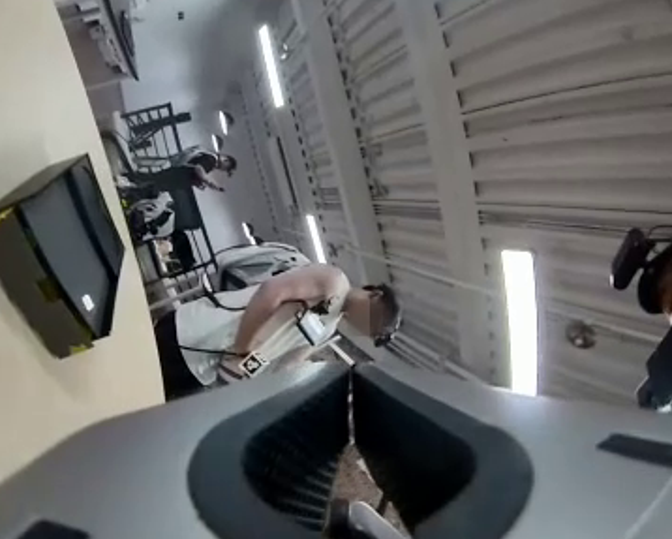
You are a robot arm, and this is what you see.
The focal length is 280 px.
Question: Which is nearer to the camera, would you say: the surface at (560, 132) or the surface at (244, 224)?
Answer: surface at (560, 132)

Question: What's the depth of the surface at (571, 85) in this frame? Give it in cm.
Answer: 113

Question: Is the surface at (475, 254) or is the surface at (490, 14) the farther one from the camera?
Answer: surface at (475, 254)

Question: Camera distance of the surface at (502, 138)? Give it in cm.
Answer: 171

